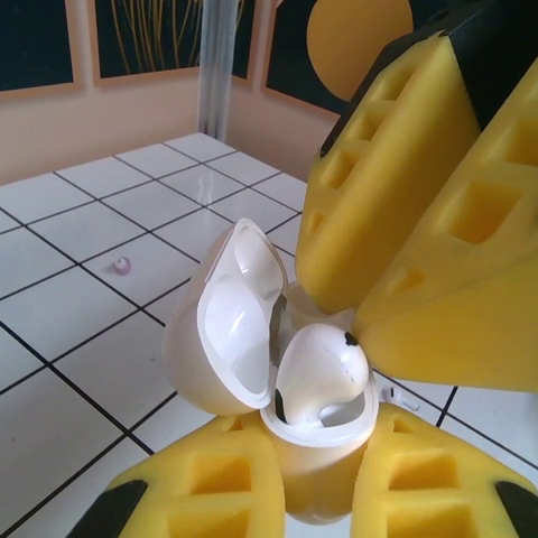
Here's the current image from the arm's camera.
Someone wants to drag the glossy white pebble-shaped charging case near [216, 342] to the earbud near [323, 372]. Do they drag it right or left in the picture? right
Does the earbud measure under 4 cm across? yes
